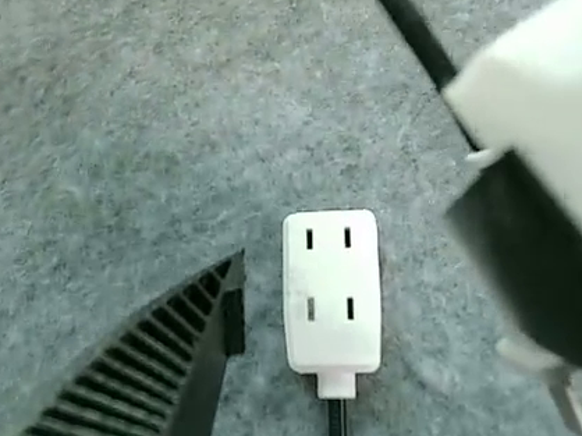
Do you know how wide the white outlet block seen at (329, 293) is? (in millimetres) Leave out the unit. 29
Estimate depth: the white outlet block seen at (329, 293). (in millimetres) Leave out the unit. 189
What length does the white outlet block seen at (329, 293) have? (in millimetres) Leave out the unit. 56
